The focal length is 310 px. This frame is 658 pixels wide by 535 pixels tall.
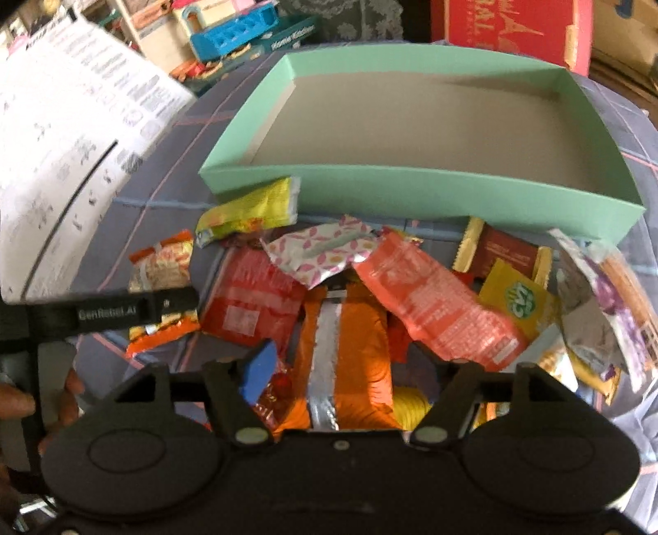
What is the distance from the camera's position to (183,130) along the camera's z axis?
1.347 ft

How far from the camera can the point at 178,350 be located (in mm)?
229

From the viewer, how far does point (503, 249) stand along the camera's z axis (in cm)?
20.2

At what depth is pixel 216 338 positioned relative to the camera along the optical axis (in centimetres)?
22.8

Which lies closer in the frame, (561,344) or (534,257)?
(561,344)

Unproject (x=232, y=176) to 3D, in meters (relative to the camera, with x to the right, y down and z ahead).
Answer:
(-0.093, -0.082, 0.244)

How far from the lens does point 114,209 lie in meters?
0.349

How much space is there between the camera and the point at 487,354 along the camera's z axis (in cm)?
15.5

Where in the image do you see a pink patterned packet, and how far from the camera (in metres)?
[324, 251], 0.205 metres

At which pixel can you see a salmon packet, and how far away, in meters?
(435, 304), 0.168 meters

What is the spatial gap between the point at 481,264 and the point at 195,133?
16.97 inches

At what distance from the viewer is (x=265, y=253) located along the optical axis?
0.785 feet

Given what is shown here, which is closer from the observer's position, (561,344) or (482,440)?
(482,440)

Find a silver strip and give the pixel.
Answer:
[325,357]

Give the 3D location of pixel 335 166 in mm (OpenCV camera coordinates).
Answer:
(-4, -77, 213)

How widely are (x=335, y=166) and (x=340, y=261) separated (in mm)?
73

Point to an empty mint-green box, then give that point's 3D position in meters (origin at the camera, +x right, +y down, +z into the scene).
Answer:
(411,185), at (0.051, -0.063, 0.211)

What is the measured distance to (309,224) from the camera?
25.9 centimetres

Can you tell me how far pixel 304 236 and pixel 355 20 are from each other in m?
0.971

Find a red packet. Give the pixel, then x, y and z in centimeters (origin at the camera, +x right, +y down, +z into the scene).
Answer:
(251, 304), at (-6.7, 2.4, 22.3)

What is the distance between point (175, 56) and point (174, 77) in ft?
0.320

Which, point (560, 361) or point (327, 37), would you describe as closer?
point (560, 361)
